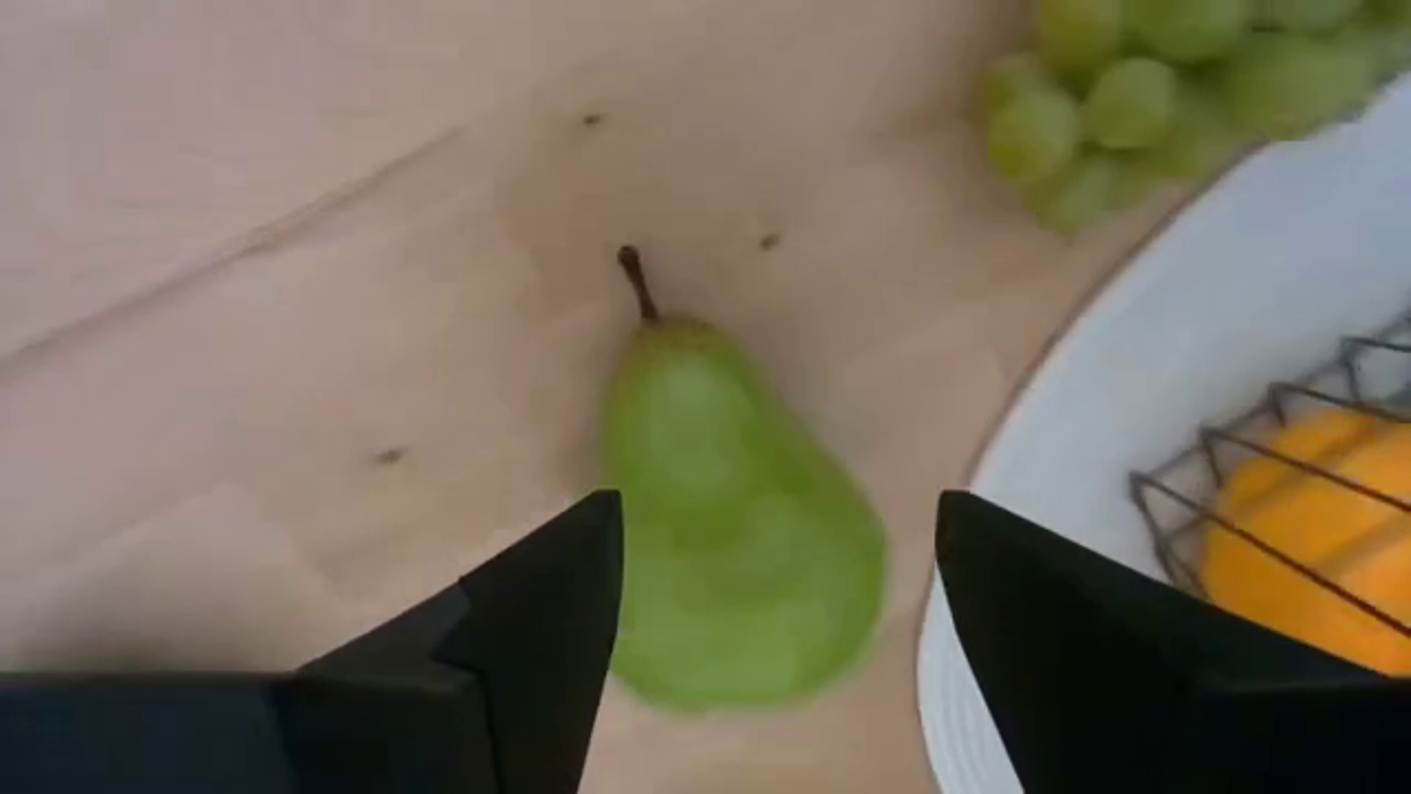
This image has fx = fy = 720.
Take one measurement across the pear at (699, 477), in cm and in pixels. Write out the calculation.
Physical size ~ 5.5 cm
Edges: (608, 483), (844, 468)
Size in pixels = sqrt((844 - 608)**2 + (483 - 468)**2) = 236 px
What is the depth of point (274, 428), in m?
0.173
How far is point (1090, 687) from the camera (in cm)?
6.9
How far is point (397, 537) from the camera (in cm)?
19.0
